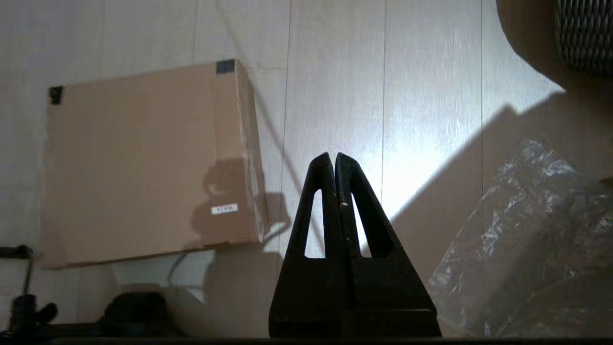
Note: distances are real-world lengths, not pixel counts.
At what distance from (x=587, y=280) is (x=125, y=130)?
0.840 meters

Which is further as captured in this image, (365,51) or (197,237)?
(365,51)

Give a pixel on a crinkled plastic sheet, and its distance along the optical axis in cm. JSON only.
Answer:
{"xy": [527, 230], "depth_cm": 58.0}

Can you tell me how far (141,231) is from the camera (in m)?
0.467

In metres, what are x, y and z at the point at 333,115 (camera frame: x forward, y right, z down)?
(0.622, 0.050, -0.118)

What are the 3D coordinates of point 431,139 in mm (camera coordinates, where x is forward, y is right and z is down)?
(607, 243, -68)

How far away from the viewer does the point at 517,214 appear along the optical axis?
0.586 metres

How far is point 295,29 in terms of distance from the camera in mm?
641

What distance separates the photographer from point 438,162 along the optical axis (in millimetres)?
603

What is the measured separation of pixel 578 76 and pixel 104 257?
908 millimetres

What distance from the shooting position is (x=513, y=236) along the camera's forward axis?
0.583 m

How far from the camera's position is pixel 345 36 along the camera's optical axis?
0.636 m

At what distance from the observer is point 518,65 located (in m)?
0.612

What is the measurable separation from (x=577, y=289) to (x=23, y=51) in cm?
118.1

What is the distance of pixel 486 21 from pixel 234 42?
518 mm

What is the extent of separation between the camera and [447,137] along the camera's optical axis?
0.606 meters
